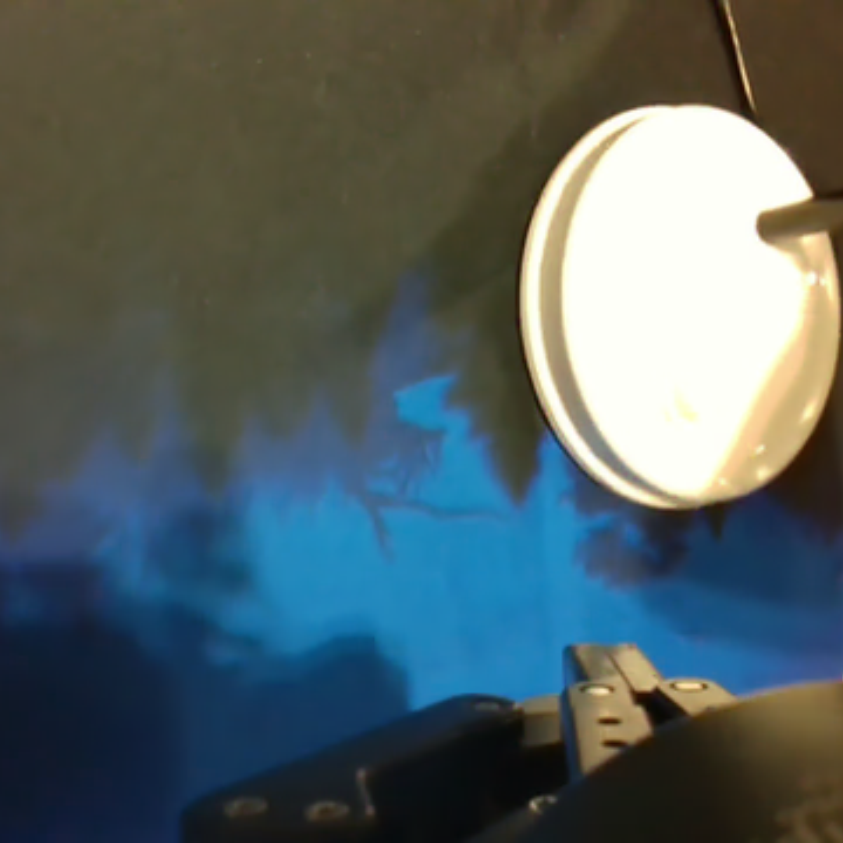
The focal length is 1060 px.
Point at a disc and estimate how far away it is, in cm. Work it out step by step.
Pixel: (680, 314)
Opposite edges: (680, 106), (680, 506)
Size in pixels = 506 - 106 = 400 px
Real size ≈ 14.1 cm
Distance = focal length * real size / size in pixels = 1060 * 14.1 / 400 = 37.4 cm
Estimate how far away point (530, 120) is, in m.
0.360
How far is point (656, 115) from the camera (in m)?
0.368
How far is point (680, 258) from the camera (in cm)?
36.5
